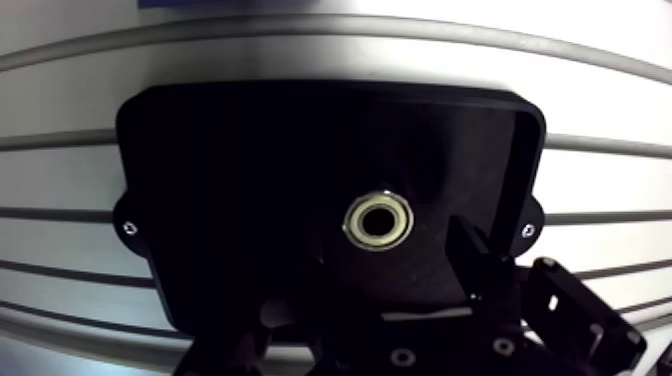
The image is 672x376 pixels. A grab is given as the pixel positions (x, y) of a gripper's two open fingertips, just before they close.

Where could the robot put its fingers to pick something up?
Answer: [[320, 231], [430, 201]]

